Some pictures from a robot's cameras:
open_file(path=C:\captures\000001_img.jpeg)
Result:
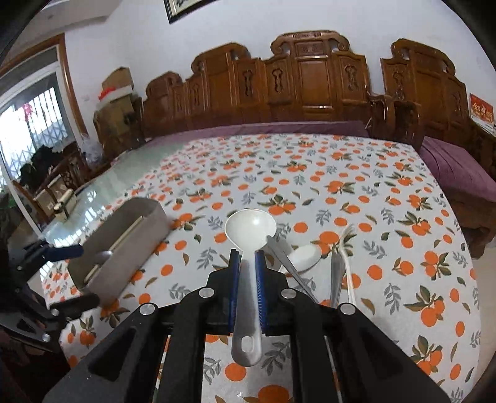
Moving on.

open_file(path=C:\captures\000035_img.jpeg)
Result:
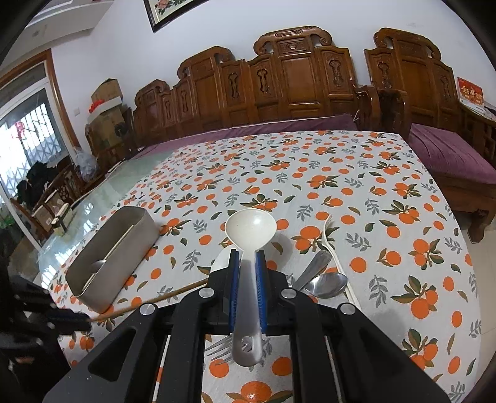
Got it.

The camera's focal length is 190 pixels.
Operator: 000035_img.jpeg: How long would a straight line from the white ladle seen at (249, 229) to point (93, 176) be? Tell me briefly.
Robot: Best guess: 82.7 inches.
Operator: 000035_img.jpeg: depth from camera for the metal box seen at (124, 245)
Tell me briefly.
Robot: Estimated at 10.1 inches.
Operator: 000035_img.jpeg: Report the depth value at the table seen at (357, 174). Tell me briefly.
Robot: 12.6 inches or so.
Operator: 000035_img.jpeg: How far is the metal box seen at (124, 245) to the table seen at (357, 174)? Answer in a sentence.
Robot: They're about 17.0 inches apart.
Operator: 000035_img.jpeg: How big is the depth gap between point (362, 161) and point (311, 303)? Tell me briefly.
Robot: Roughly 11.0 inches farther from the camera.
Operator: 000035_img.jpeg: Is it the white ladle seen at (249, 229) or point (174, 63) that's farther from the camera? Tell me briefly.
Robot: Point (174, 63), I'd say.
